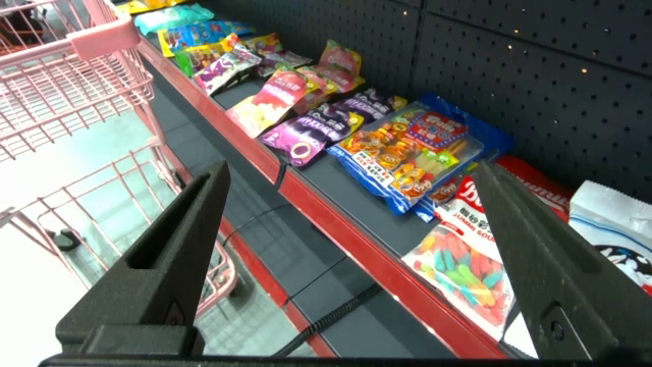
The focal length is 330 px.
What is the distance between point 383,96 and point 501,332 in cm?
45.5

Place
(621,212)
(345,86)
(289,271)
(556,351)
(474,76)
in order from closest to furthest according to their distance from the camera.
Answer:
(556,351)
(621,212)
(474,76)
(345,86)
(289,271)

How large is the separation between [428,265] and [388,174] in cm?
13.2

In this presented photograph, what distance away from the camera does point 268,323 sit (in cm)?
88.0

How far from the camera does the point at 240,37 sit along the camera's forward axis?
944 millimetres

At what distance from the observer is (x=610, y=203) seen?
0.382m

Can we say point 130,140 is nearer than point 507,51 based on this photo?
No

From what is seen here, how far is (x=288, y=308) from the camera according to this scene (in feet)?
2.716

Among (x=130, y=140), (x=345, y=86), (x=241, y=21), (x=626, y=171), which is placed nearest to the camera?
(x=626, y=171)

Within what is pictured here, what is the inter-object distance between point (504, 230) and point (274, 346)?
2.790ft

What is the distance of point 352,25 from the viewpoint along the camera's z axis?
27.20 inches

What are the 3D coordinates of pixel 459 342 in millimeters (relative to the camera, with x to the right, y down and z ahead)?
(144, 171, 365)

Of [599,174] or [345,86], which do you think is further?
[345,86]

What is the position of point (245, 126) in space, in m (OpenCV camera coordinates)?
(-0.151, -0.106, 0.624)

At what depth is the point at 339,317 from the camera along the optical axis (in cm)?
78.0

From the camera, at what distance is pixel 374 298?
80.8 centimetres

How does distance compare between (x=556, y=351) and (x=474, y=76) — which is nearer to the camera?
(x=556, y=351)

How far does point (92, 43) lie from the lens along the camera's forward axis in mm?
390

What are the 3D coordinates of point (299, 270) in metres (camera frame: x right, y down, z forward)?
(-0.072, 0.226, 0.881)

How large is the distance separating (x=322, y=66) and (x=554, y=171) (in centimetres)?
50.0

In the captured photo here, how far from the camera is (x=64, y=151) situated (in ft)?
4.766

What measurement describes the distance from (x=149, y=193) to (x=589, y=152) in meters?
1.259

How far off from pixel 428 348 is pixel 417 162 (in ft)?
1.515
